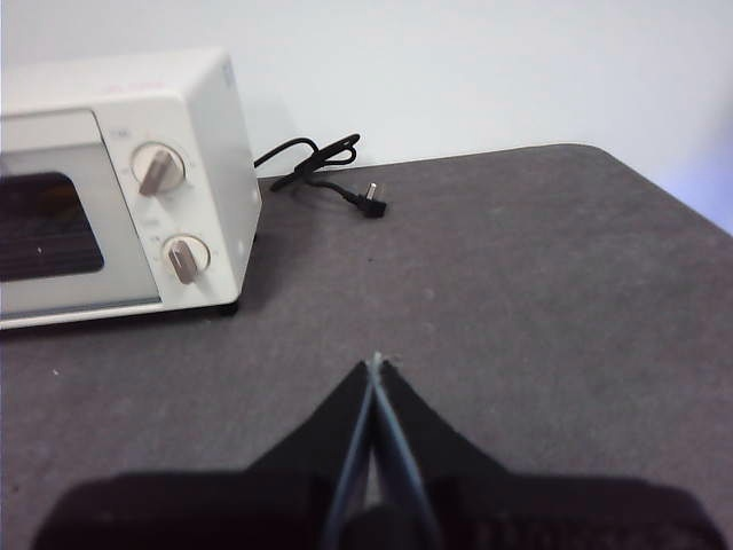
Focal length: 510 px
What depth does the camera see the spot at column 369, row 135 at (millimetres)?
Around 755 mm.
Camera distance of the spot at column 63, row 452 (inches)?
Maybe 14 in.
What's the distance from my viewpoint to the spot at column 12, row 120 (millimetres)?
It's 353 mm away.
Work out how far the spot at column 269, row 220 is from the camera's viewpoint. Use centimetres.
I'd estimate 64 cm.
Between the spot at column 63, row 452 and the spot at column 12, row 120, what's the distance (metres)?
Roughly 0.23 m.
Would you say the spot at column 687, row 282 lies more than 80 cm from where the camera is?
No.
